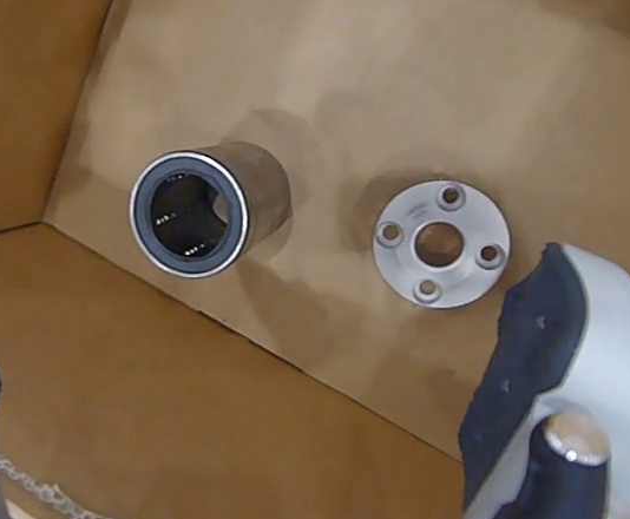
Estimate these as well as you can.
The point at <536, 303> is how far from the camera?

10.2 centimetres

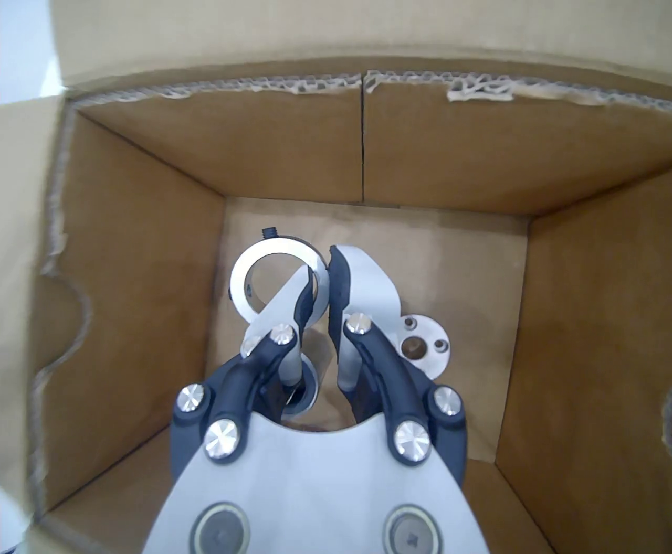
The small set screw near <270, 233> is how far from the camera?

12.0 centimetres

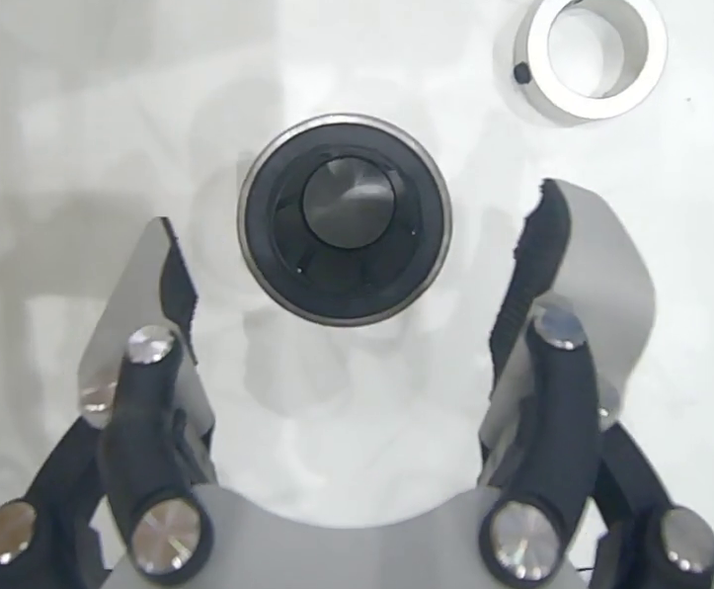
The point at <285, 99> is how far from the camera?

16.8 centimetres

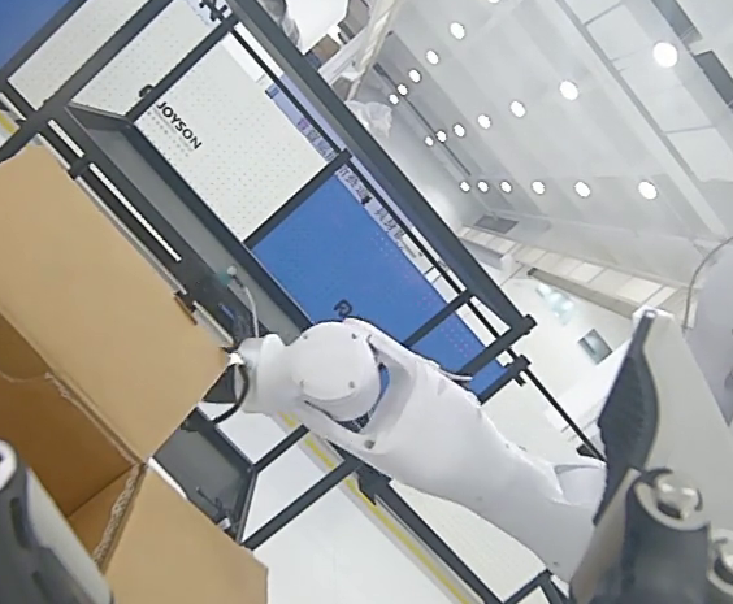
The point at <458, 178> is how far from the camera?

699.2 centimetres

